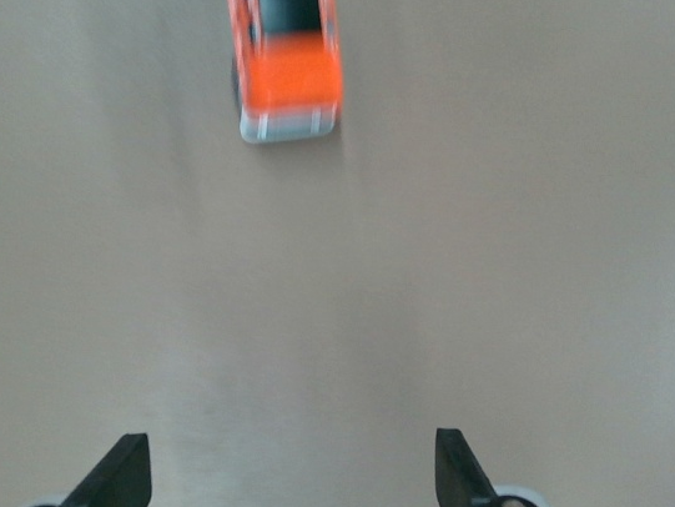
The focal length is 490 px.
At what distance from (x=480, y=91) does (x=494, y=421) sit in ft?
0.71

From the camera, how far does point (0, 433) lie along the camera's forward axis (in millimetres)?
259

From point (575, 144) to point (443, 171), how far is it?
0.308 ft

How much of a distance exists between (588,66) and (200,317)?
0.938ft

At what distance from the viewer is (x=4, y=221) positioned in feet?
0.80

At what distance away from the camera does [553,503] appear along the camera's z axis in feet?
1.17

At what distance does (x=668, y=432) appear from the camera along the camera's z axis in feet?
1.22

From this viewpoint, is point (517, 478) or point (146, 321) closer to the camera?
point (146, 321)

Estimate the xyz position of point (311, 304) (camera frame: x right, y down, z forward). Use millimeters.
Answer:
(-16, 30, 290)

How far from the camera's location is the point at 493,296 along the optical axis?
1.043ft

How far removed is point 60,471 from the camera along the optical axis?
269mm

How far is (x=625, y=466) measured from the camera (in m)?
0.37

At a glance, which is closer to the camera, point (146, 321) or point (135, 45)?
point (135, 45)

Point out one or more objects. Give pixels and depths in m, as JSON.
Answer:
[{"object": "bus", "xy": [282, 46], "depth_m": 0.215}]

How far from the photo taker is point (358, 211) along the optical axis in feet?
0.94

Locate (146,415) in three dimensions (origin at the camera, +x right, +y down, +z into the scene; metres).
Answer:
(-0.111, 0.094, 0.276)
